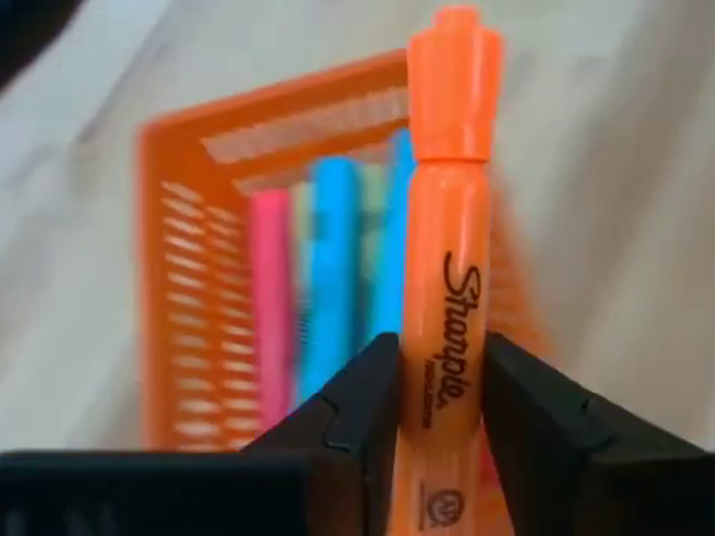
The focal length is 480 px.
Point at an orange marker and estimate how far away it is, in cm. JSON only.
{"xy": [456, 49], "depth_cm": 9.0}
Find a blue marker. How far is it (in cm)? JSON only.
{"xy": [337, 188], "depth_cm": 17.2}
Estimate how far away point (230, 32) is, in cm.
24.7
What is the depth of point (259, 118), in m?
0.165
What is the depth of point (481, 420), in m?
0.098
